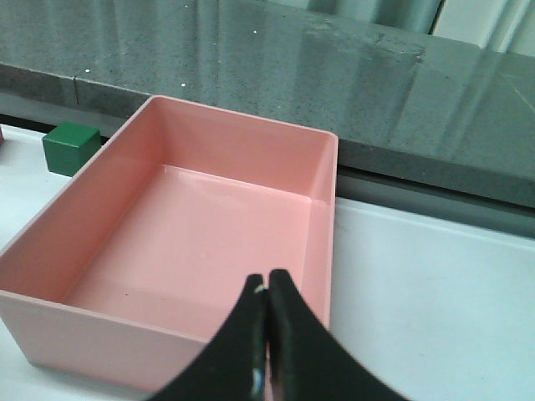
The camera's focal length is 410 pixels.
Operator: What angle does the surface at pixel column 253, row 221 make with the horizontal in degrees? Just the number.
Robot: 1
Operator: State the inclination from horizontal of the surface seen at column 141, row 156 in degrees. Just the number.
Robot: 86
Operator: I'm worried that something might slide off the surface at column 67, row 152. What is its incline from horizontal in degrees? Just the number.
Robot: 90
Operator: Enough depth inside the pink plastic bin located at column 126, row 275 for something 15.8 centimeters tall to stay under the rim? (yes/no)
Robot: No
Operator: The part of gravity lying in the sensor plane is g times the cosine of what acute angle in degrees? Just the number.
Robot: 38
